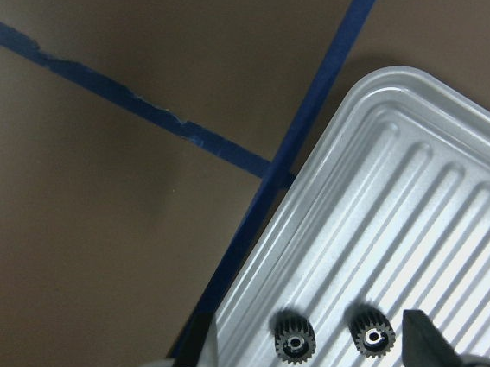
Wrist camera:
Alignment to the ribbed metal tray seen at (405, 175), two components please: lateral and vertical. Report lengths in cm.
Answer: Right 5.3 cm, up 5.6 cm.
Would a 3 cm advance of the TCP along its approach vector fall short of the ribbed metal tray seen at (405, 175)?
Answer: Yes.
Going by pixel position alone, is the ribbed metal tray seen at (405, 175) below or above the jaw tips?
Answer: Above.
